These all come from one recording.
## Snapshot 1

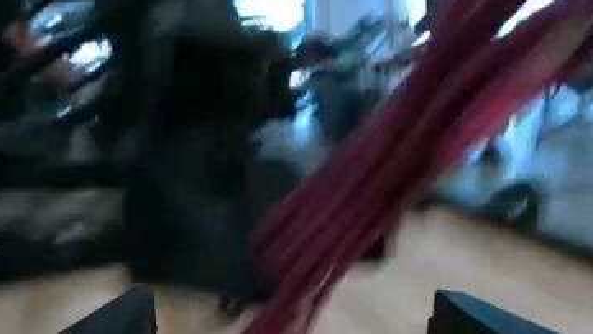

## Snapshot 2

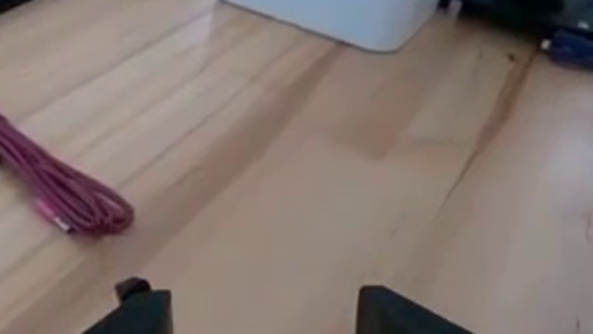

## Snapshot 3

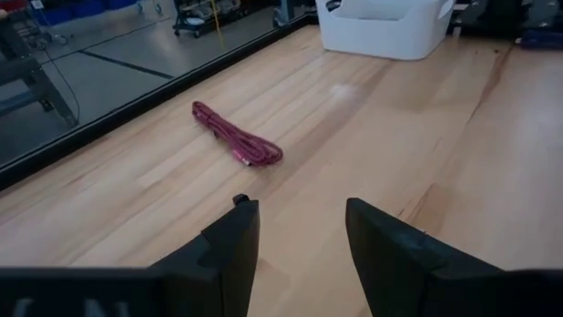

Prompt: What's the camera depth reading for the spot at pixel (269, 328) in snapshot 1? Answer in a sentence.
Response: Seen from the camera, the spot at pixel (269, 328) in snapshot 1 lies at a depth of 16 cm.

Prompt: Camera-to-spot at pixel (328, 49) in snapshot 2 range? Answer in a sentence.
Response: Seen from the camera, the spot at pixel (328, 49) in snapshot 2 lies at a depth of 53 cm.

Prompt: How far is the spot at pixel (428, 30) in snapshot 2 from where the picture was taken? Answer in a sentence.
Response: The depth of the spot at pixel (428, 30) in snapshot 2 is 58 cm.

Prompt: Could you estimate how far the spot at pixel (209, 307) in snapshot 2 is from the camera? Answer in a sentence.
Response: From the lens, the spot at pixel (209, 307) in snapshot 2 is about 30 cm away.

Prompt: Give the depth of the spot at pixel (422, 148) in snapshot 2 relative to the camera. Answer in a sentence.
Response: The distance from the camera to the spot at pixel (422, 148) in snapshot 2 comes out to 43 cm.

